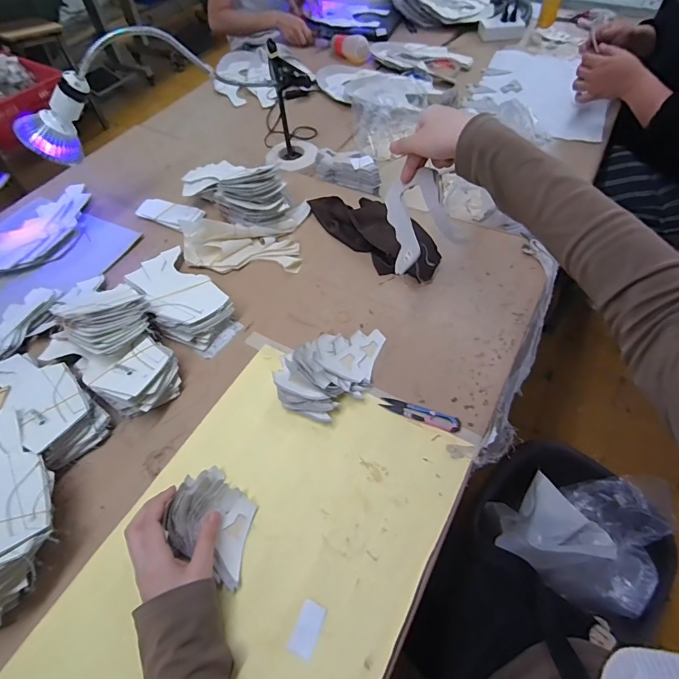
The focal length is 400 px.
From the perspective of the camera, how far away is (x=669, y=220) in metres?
0.932

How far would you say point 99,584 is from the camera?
395 mm

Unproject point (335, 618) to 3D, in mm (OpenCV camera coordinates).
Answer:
(-4, 271, 393)

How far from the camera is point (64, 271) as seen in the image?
68.6 centimetres

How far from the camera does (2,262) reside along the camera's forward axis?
2.181 ft

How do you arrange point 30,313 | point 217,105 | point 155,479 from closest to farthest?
point 155,479 < point 30,313 < point 217,105

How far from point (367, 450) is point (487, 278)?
13.16 inches

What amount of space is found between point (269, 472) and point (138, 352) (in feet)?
0.772

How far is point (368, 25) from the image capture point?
3.969 ft

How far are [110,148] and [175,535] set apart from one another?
0.872 meters

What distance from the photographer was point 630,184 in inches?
36.80

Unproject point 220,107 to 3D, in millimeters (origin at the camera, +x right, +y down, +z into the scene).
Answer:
(-299, -581, 1015)

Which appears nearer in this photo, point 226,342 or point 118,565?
point 118,565

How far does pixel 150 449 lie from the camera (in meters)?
0.497

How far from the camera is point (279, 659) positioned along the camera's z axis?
0.375 m

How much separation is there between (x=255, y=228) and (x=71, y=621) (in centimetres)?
55.5

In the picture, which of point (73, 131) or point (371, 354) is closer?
point (371, 354)

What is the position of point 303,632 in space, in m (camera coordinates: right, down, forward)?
(-0.034, 0.280, 0.387)

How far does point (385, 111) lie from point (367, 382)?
0.645 m

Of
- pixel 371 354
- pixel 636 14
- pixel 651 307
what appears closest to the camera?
pixel 651 307

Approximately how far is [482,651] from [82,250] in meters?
0.842

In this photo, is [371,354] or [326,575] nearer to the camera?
[326,575]

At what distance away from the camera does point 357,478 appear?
0.469 m
